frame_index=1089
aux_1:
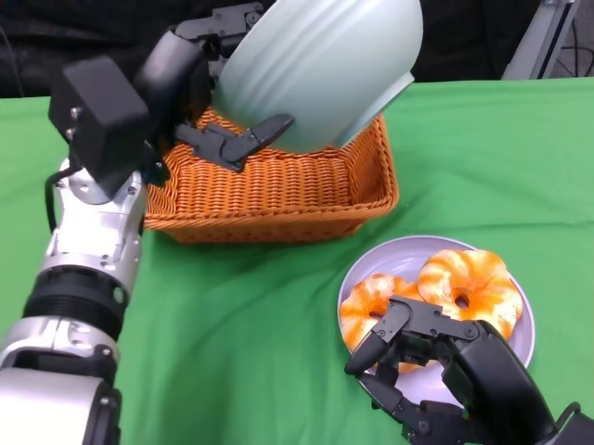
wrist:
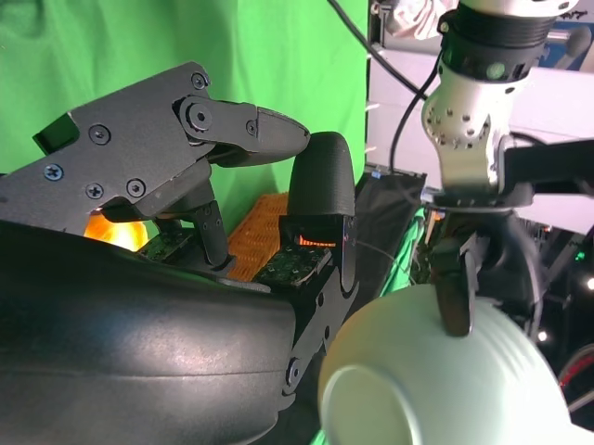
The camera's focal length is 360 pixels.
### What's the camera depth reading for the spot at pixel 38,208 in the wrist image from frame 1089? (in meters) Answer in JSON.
{"value_m": 0.076}

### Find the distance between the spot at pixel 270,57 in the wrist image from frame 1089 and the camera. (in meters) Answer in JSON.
{"value_m": 0.400}

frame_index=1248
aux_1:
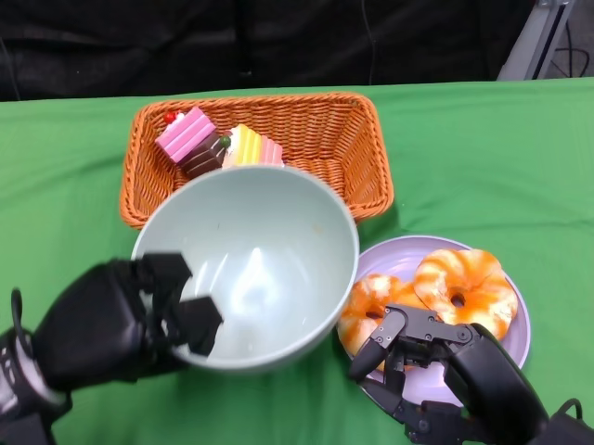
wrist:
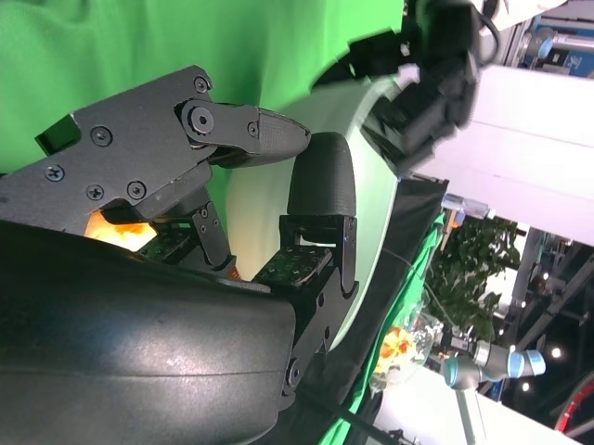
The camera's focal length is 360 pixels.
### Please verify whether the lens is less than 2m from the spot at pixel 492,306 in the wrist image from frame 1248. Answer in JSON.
{"value": false}

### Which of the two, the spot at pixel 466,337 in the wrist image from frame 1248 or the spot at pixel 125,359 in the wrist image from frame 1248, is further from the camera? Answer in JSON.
{"value": "spot at pixel 466,337 in the wrist image from frame 1248"}

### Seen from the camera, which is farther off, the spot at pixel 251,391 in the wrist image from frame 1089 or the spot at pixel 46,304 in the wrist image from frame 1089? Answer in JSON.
{"value": "spot at pixel 251,391 in the wrist image from frame 1089"}

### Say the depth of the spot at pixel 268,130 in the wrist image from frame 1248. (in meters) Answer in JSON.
{"value_m": 0.135}

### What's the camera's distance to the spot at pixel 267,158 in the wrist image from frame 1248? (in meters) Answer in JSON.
{"value_m": 0.142}

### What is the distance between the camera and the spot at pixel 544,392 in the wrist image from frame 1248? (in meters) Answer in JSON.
{"value_m": 4.556}

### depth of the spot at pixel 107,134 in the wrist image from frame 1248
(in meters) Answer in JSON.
{"value_m": 0.088}

